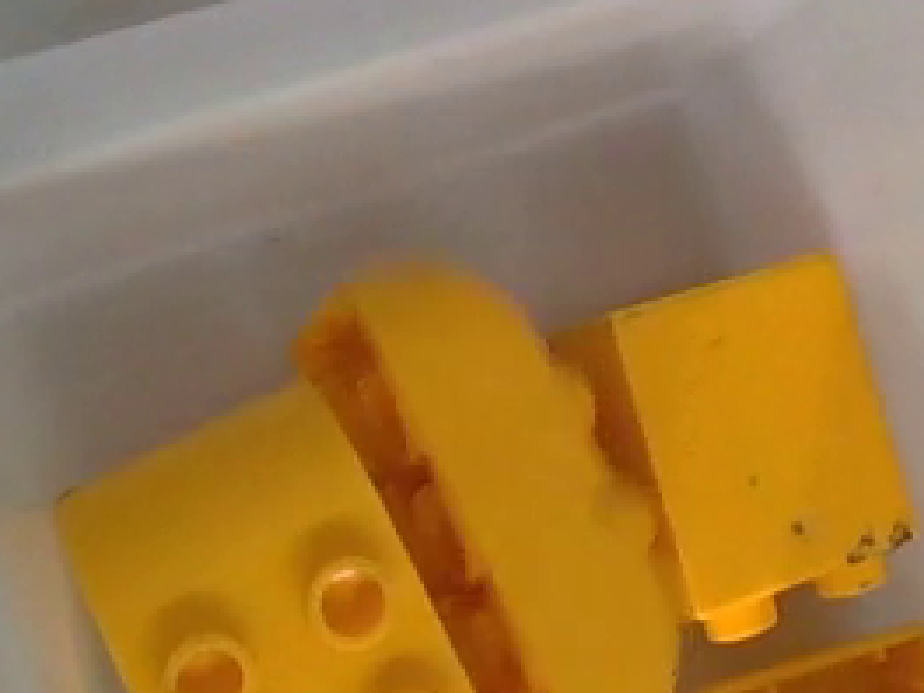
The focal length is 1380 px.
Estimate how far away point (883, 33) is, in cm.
15.3
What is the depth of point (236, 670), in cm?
14.2
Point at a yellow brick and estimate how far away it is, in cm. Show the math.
Position in the image: (733, 390)
Edges: (691, 291), (808, 583)
Size in the image = √((808 - 691)² + (583 - 291)²) = 315 px
Actual size ≈ 3.9 cm
Depth = focal length · actual size / size in the image = 1380 · 3.9 / 315 = 17.1 cm
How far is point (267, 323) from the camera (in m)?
0.190
